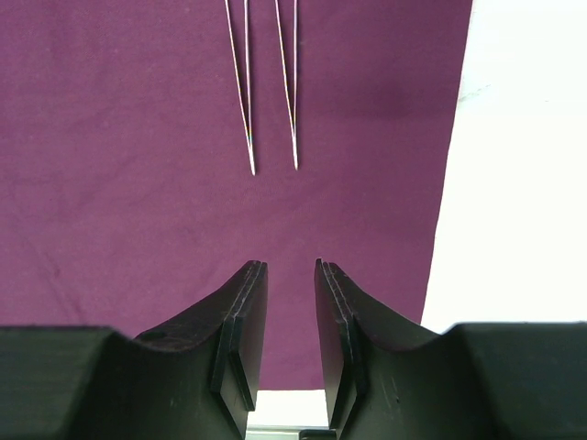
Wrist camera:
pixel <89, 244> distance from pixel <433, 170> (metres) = 0.257
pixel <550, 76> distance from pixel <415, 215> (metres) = 0.113
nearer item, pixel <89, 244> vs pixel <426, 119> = pixel <426, 119>
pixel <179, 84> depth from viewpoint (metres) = 0.215
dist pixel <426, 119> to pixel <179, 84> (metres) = 0.151
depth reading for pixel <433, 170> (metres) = 0.237
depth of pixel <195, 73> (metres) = 0.212
